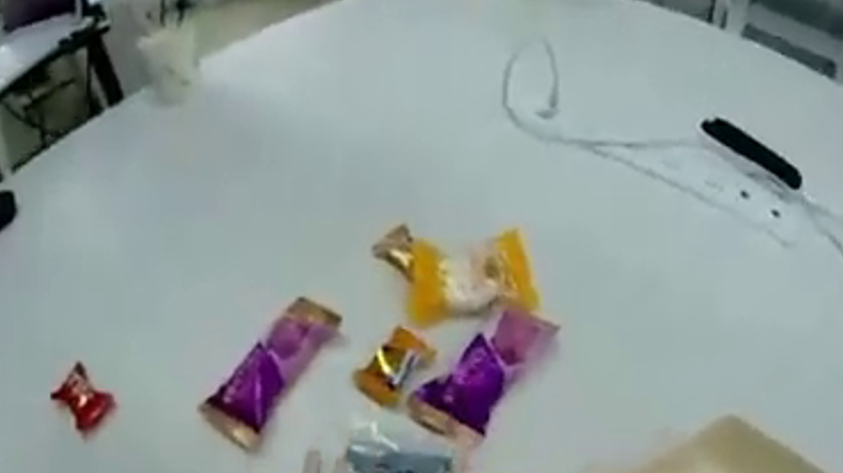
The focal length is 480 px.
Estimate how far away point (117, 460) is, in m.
0.22
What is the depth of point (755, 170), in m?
0.35
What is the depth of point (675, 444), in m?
0.20
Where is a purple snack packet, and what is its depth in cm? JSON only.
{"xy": [458, 403], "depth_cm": 22.4}
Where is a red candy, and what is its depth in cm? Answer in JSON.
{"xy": [87, 403], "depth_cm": 23.7}
